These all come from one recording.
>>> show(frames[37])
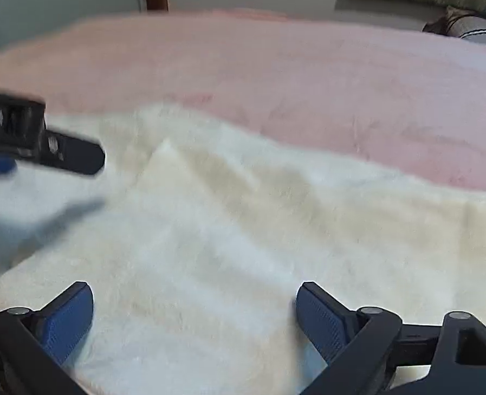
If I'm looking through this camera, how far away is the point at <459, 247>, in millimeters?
176 millimeters
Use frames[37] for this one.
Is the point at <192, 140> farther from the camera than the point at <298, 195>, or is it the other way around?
the point at <192, 140>
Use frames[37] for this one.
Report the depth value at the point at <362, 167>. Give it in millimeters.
217 millimeters
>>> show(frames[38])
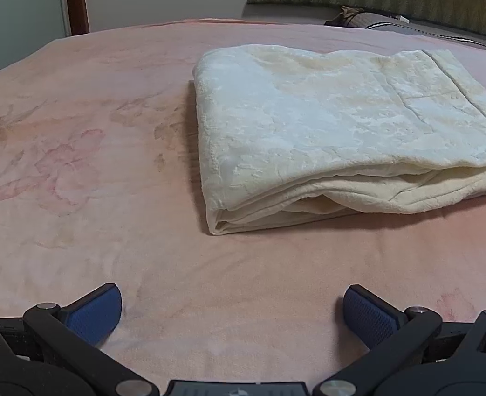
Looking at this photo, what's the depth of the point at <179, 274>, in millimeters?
158 millimeters
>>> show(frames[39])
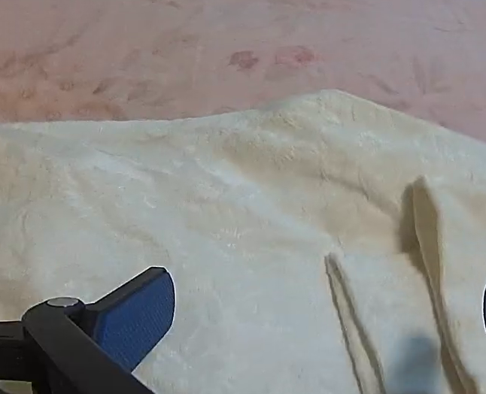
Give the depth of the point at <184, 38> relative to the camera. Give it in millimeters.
313 millimeters
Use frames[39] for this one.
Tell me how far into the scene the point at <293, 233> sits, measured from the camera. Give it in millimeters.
198 millimeters
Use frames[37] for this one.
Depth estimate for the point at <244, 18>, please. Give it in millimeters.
662 millimeters
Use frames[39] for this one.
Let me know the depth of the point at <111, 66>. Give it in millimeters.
279 millimeters
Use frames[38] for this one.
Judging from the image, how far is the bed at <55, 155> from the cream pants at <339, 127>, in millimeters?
208 millimeters
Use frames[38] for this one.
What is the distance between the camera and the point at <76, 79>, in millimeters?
374 millimeters
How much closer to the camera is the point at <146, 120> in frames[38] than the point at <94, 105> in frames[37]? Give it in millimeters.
87 millimeters
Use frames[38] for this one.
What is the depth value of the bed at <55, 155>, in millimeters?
239 millimeters
